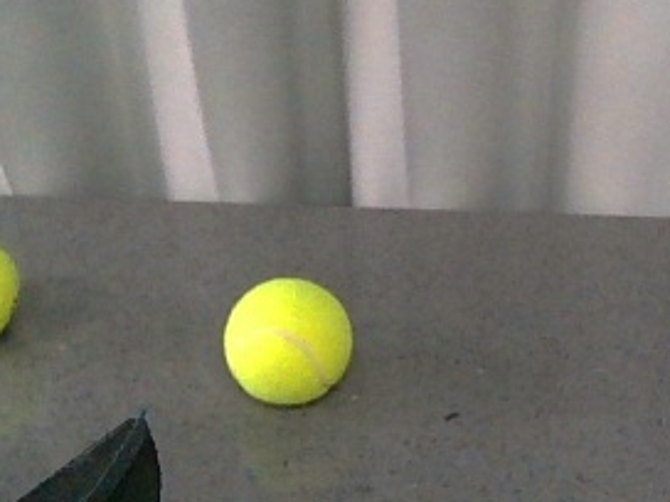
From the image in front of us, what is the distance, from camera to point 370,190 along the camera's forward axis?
74.1 cm

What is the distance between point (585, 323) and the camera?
0.59 m

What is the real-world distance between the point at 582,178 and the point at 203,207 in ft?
0.93

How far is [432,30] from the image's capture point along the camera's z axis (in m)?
0.65

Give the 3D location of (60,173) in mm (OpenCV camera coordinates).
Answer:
(-206, -59, 777)

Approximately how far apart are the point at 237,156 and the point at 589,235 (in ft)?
0.86

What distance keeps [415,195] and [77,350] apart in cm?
26.2

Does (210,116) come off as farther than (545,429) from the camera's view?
Yes

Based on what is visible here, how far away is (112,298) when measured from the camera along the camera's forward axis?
64.3 centimetres

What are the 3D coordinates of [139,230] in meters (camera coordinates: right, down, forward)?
(-0.137, -0.015, 0.721)

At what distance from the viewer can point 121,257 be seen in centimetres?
68.8

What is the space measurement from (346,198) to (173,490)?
32.3 centimetres

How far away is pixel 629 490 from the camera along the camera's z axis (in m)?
0.47

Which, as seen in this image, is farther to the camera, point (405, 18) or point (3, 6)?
point (3, 6)

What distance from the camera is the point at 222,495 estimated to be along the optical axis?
0.49 metres

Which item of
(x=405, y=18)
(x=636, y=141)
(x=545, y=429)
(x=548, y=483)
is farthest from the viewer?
(x=636, y=141)

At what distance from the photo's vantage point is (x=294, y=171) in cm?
76.7

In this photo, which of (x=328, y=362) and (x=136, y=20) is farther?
(x=136, y=20)

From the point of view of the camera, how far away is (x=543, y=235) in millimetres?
690

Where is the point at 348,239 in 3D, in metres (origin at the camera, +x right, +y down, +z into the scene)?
(0.011, -0.008, 0.696)

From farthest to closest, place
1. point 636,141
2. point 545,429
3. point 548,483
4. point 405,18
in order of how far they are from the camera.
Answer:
point 636,141
point 405,18
point 545,429
point 548,483

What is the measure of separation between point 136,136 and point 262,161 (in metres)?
0.10

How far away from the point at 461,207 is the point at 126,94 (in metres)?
0.26
